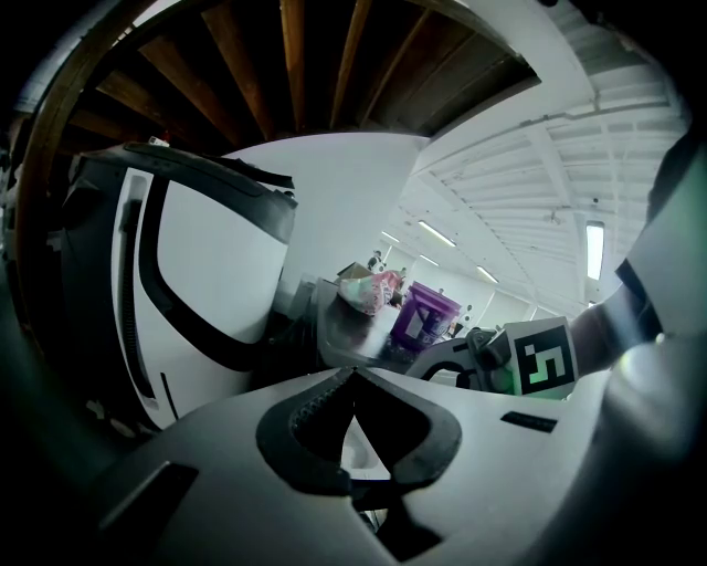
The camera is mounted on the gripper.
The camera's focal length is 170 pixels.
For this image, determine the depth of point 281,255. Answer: About 41 cm
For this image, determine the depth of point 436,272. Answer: About 581 cm
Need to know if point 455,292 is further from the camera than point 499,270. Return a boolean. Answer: True
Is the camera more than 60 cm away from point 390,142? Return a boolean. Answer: True
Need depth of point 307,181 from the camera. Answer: About 132 cm
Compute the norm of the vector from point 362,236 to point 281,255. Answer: About 132 cm
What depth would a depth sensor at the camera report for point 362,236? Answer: About 163 cm
